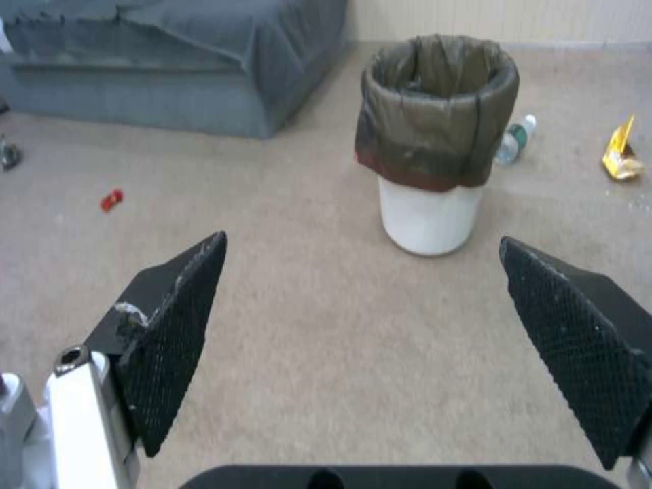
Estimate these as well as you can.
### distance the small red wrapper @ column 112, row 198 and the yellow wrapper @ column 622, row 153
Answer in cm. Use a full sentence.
The distance of the small red wrapper @ column 112, row 198 from the yellow wrapper @ column 622, row 153 is about 133.8cm.

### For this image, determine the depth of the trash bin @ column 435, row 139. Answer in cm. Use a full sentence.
The trash bin @ column 435, row 139 is at a depth of 52.5cm.

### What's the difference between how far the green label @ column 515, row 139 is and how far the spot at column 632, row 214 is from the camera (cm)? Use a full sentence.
The camera's distance to the green label @ column 515, row 139 is greater than its distance to the spot at column 632, row 214 by 13.7cm.

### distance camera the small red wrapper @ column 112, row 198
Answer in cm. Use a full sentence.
Looking through the camera, the small red wrapper @ column 112, row 198 is about 94.6cm away.

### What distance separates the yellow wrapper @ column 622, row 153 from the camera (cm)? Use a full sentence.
From the lens, the yellow wrapper @ column 622, row 153 is about 79.8cm away.

